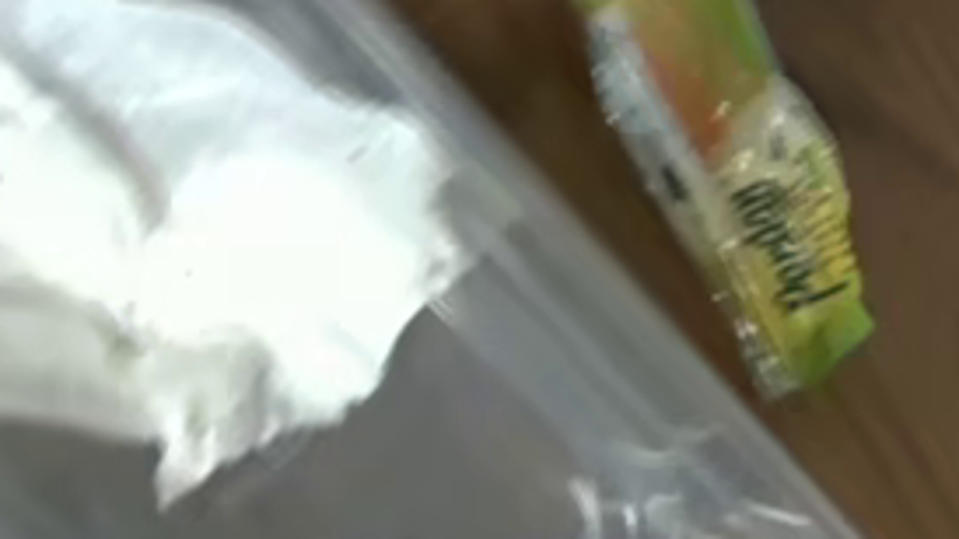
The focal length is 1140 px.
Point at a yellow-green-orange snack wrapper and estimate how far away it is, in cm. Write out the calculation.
Position in the image: (715, 120)
Edges: (655, 195), (815, 109)
Apparent span = √((815 − 655)² + (195 − 109)²) = 182 px
Actual span ≈ 5.2 cm
Distance from the camera = focal length × actual span / apparent span = 1140 × 5.2 / 182 = 32.6 cm
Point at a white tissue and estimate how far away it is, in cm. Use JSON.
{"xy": [117, 246], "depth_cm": 23.1}
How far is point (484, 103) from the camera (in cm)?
30.7
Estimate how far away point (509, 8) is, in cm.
31.0
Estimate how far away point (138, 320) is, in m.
0.237
